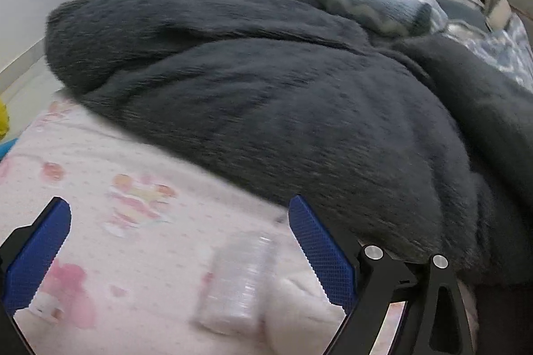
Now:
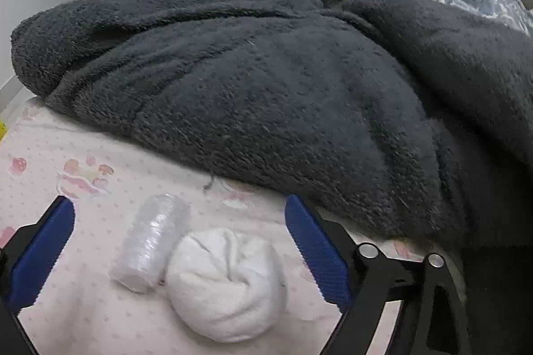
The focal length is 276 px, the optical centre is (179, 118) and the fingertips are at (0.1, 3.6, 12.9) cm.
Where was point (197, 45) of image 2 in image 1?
[279, 68]
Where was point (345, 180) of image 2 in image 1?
[413, 223]
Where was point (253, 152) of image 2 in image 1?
[339, 191]
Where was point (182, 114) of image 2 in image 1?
[269, 144]
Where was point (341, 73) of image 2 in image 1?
[413, 122]
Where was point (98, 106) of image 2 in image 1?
[161, 117]
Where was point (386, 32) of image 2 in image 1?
[440, 84]
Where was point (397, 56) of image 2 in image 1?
[449, 109]
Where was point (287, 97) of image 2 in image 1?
[373, 140]
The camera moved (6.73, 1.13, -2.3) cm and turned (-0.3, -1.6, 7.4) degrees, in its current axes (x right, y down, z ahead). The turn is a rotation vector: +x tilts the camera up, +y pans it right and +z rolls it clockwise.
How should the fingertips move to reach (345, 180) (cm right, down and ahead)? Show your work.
Same point in image 1: (413, 223)
Lens distortion: too large to triangulate
Estimated depth ≈ 14.6 cm
Right of the camera ≈ 10.3 cm
Down from the camera ≈ 3.9 cm
Offset = (right, down, depth) − fingertips = (10.3, 3.9, 14.6) − (0.1, 3.6, 12.9) = (10.2, 0.3, 1.7) cm
Between the fingers? no
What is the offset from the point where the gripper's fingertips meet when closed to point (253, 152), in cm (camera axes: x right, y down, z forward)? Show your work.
Same point in image 1: (339, 191)
Lens distortion: too large to triangulate
Estimated depth ≈ 17.8 cm
Right of the camera ≈ 5.0 cm
Down from the camera ≈ 2.3 cm
Offset = (right, down, depth) − fingertips = (5.0, 2.3, 17.8) − (0.1, 3.6, 12.9) = (4.9, -1.3, 4.9) cm
Between the fingers? no
